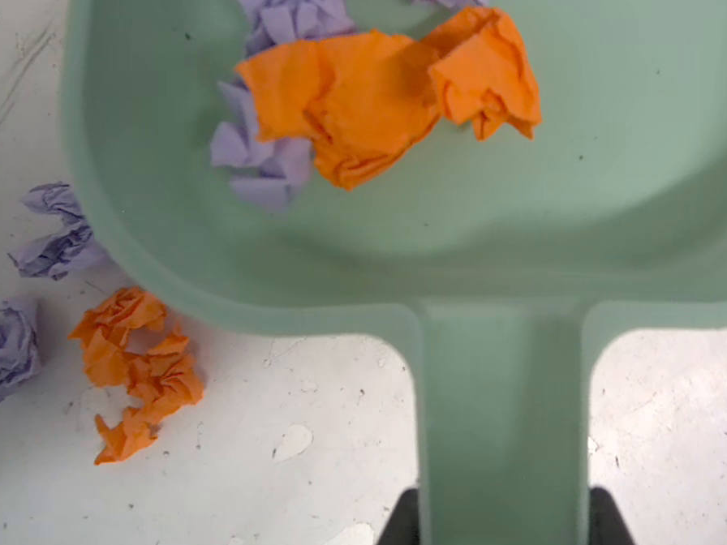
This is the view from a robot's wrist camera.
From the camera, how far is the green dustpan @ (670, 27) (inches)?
4.2 in
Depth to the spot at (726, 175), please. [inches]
4.1 in
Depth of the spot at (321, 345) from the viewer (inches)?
9.9 in
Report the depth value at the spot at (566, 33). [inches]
4.4 in
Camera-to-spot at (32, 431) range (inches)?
10.9 in
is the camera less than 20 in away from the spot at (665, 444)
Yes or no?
yes
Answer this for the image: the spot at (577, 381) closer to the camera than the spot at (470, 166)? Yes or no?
yes
